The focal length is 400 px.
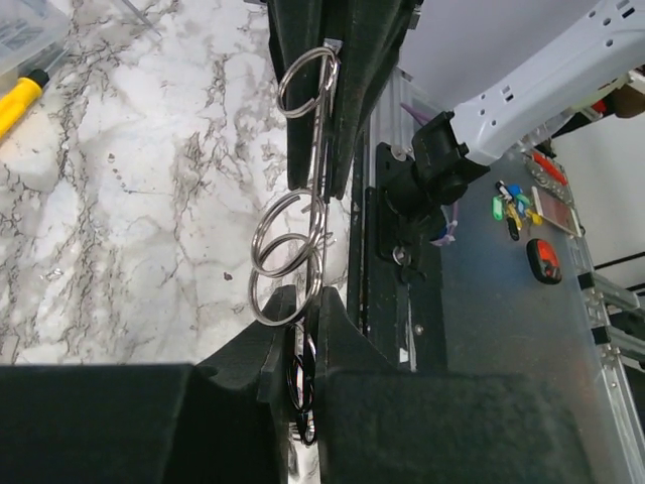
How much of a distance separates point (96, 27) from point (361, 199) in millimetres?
363

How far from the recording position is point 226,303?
0.376 metres

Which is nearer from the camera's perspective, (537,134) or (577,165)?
(537,134)

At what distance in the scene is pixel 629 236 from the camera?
1.762 metres

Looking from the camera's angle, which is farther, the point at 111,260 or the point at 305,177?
the point at 111,260

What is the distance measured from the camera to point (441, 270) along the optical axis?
0.563 metres

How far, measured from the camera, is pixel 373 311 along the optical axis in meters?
0.470

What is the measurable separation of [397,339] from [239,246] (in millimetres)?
216

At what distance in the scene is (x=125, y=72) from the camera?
41.9cm

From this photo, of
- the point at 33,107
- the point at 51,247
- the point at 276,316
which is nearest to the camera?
the point at 276,316

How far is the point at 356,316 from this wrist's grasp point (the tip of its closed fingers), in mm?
318

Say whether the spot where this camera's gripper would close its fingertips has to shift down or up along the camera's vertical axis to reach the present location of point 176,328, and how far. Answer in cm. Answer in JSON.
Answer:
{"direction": "down", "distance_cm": 5.2}

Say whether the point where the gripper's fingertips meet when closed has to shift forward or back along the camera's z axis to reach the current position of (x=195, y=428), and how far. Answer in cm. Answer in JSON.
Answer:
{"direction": "back", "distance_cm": 10.9}

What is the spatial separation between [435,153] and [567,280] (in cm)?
48.4

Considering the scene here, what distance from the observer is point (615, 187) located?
180.4 cm

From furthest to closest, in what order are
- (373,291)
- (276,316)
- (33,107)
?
(373,291) > (33,107) > (276,316)

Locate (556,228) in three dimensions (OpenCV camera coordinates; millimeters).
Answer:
(483, -39, 819)

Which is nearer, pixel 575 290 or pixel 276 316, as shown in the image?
pixel 276 316

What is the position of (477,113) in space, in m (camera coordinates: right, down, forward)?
(0.162, -0.143, 0.421)

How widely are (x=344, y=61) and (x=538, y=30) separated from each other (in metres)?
0.673

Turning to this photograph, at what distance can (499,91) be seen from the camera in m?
0.406

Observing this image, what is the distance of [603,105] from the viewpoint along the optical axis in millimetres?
1213

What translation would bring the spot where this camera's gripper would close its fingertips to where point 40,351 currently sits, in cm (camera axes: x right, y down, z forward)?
(-20.1, 5.7, 13.6)

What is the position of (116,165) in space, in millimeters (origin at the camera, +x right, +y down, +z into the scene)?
(-199, -77, 372)

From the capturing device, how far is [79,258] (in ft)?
1.059

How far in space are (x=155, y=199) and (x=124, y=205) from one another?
1.15 inches

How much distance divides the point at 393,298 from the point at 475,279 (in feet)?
0.579
